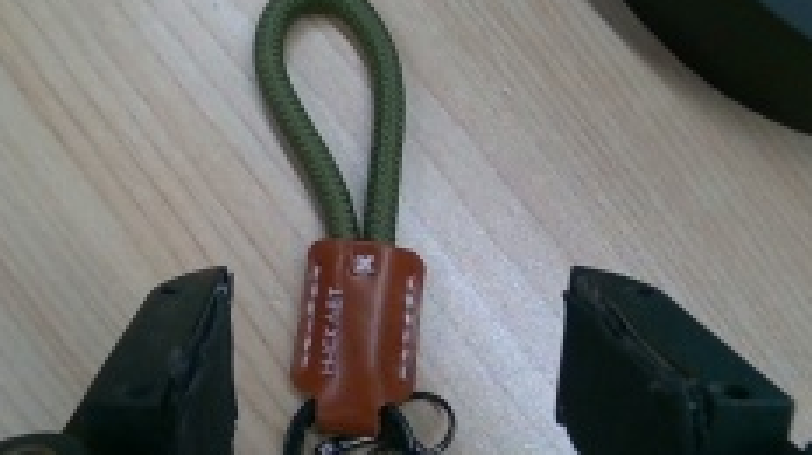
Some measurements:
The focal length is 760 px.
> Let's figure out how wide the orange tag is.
24 mm.
